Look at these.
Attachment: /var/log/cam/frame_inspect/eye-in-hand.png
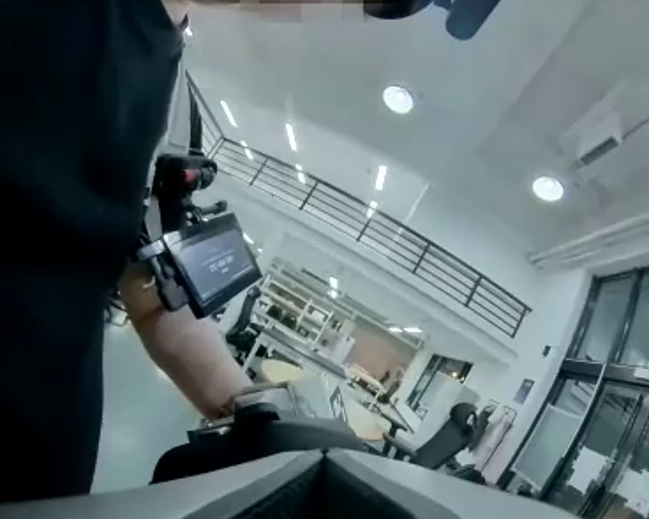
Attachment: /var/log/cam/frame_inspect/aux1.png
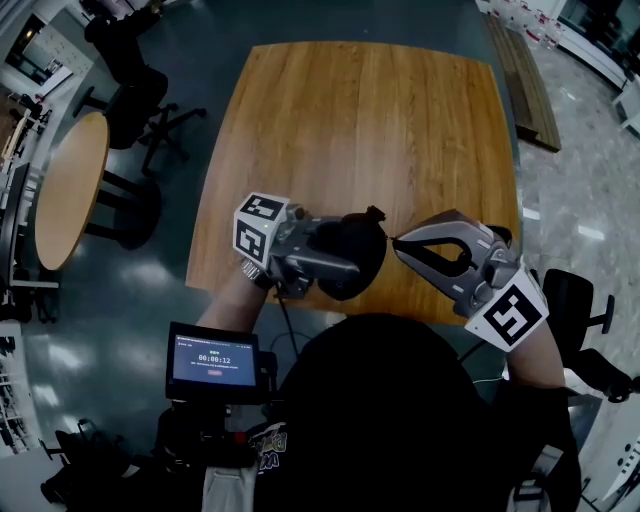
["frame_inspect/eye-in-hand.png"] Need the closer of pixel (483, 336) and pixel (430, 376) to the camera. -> pixel (483, 336)
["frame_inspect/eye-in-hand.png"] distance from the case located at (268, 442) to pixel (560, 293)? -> ~525 cm
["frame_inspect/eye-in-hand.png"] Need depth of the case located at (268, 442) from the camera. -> ~12 cm
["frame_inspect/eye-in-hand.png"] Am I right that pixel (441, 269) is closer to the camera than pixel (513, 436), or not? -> no
